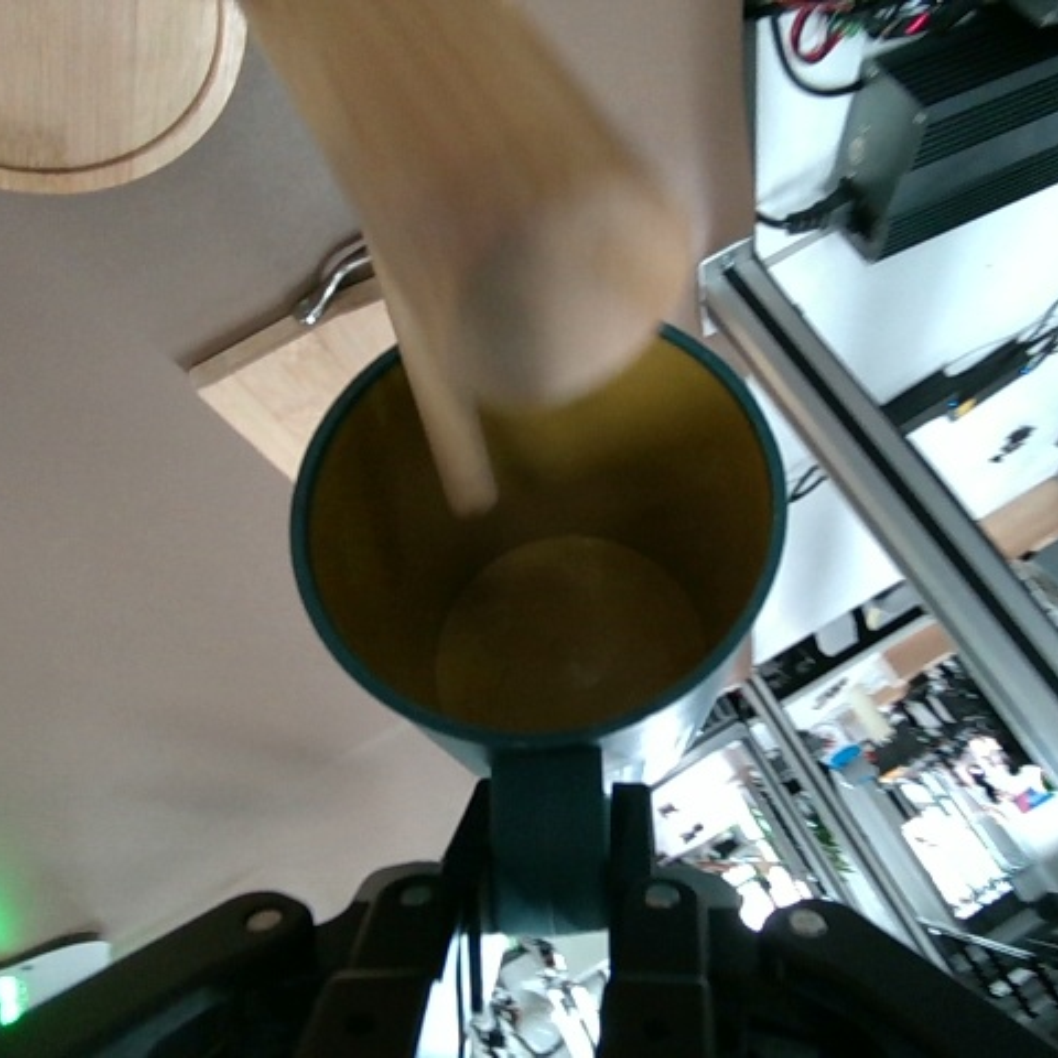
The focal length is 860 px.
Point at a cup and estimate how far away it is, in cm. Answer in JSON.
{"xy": [558, 633], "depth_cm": 19.3}
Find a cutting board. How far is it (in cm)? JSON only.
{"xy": [25, 93], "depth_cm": 28.9}
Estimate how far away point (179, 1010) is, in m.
0.095
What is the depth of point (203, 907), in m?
1.161
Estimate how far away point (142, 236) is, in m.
0.359
